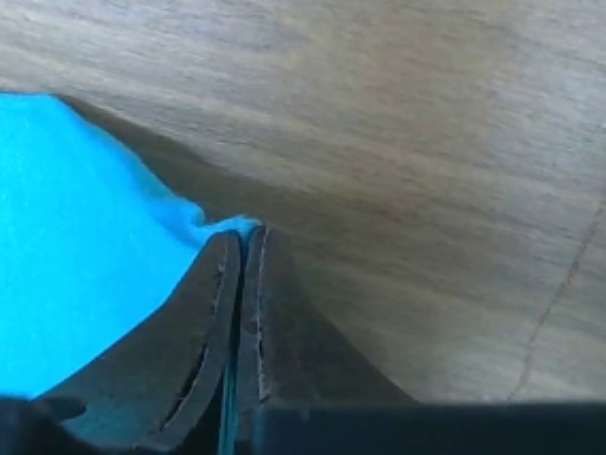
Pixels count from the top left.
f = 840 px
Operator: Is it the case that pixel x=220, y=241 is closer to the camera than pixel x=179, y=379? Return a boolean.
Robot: False
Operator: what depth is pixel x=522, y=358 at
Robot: Around 190 mm
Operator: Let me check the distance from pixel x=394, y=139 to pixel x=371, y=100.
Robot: Around 10 mm
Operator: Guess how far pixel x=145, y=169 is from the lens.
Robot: Around 192 mm
